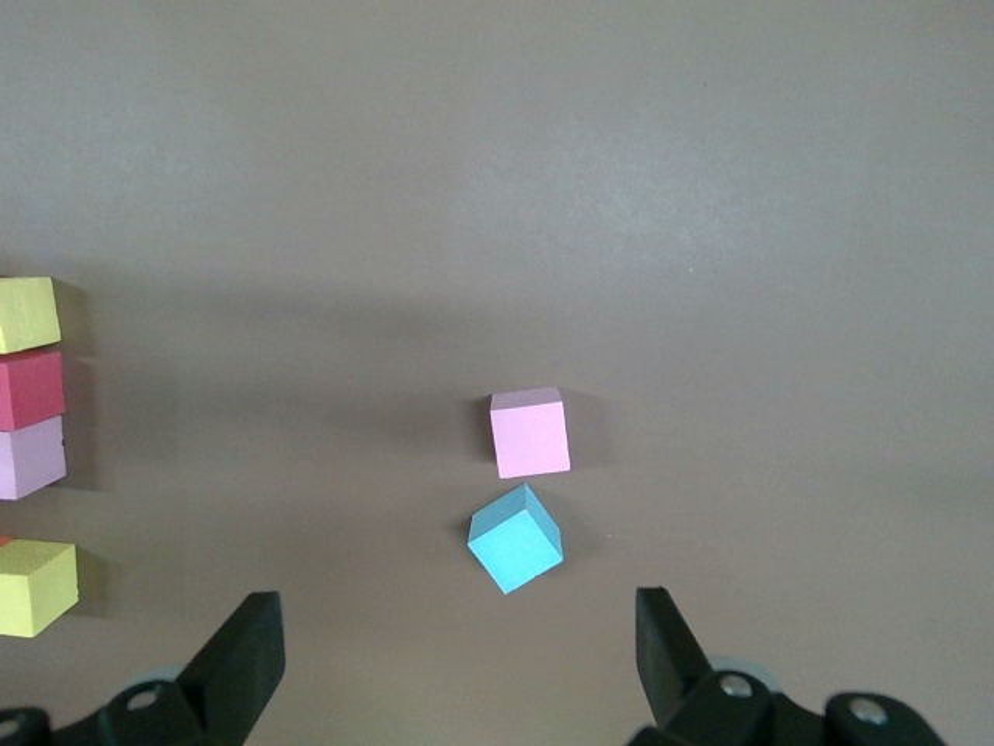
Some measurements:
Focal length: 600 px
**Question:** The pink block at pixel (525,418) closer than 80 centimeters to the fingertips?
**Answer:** yep

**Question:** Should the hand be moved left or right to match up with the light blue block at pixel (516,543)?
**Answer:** right

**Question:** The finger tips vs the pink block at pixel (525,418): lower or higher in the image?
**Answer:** lower

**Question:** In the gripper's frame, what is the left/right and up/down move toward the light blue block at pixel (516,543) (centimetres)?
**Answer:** 2.8 centimeters to the right / 12.5 centimeters down

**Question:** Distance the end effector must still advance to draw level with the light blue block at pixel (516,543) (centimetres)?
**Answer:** 34.1 centimeters

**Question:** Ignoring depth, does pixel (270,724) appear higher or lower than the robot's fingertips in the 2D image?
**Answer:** lower

